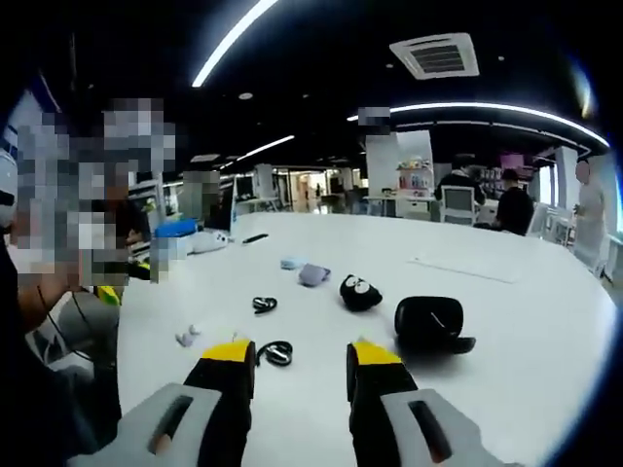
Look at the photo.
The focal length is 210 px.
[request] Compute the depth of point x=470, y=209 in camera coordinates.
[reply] Looks like 1.79 metres.
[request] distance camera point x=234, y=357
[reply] The depth is 0.08 metres.
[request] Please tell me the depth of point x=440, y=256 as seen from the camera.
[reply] About 0.44 metres.
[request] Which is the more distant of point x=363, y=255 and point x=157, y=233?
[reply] Looks like point x=157, y=233.
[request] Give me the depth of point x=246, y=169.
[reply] Close to 5.55 metres.
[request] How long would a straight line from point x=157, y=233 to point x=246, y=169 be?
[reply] 5.09 metres or so.
